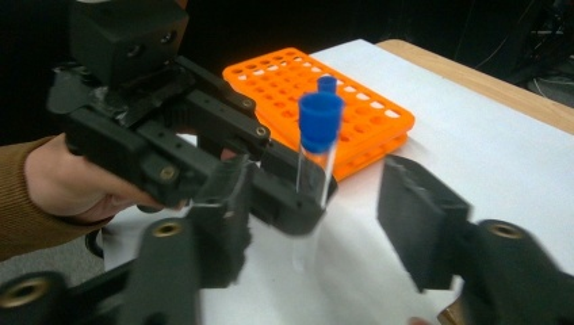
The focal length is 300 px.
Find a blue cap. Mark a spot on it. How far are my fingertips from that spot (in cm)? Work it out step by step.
Where the fingertips would meet: pixel (309, 179), depth: about 11.2 cm
Blue cap: pixel (320, 104), depth: about 10.3 cm
Forward = object depth - fingertip depth = 10.3 - 11.2 = -0.9 cm
Right of the fingertips: about 0.3 cm
Down from the fingertips: about -2.6 cm
Distance = sqrt(forward^2 + right^2 + down^2) = sqrt((-0.9)^2 + 0.3^2 + (-2.6)^2) = 2.8 cm
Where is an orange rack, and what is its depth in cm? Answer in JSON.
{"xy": [278, 76], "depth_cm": 39.2}
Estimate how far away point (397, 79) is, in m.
0.458
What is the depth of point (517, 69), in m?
1.401
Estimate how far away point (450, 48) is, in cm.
137.0
